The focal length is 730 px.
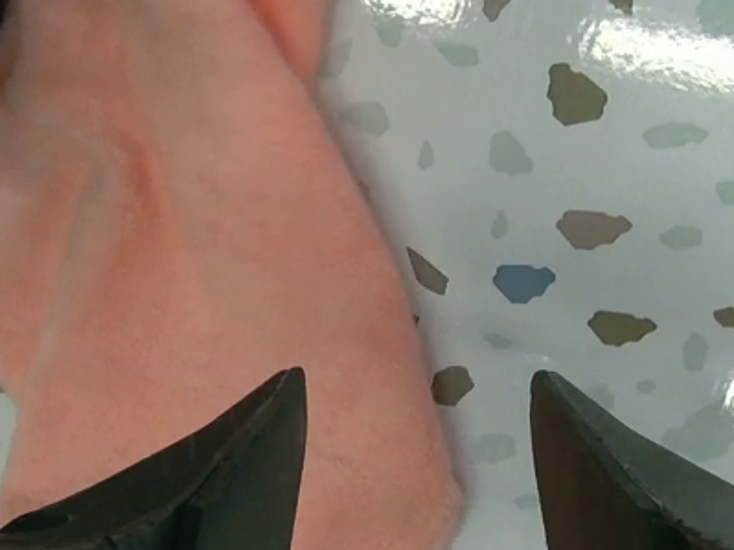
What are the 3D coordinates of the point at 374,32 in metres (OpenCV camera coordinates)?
(0.003, -0.075, 0.225)

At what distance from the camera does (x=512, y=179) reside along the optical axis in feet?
0.710

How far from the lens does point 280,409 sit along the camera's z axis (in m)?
0.123

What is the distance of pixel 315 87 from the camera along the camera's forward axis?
23.5 cm

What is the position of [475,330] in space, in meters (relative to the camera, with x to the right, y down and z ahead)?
(0.035, 0.018, 0.228)

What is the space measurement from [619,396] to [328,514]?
10.6cm

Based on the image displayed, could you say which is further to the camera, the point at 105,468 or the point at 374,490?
the point at 105,468

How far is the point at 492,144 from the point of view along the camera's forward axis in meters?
0.217

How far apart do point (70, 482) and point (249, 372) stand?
0.093 metres

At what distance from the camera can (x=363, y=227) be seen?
0.226 meters

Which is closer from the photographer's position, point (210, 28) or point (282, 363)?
point (210, 28)

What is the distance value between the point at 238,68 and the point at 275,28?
0.058ft

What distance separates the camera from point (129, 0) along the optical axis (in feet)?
0.758

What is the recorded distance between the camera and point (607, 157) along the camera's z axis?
205 millimetres

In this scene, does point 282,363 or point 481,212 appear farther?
point 282,363

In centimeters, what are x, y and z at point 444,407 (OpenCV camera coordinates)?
(2.6, 4.4, 23.6)

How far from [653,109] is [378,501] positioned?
151mm

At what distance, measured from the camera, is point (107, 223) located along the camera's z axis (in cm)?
25.6

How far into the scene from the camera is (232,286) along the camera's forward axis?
245 millimetres

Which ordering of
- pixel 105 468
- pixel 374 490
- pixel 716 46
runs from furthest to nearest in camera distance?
pixel 105 468
pixel 374 490
pixel 716 46

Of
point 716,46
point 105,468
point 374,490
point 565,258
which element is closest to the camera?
point 716,46

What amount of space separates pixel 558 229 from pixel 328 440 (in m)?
0.102

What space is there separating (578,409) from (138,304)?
0.185 meters
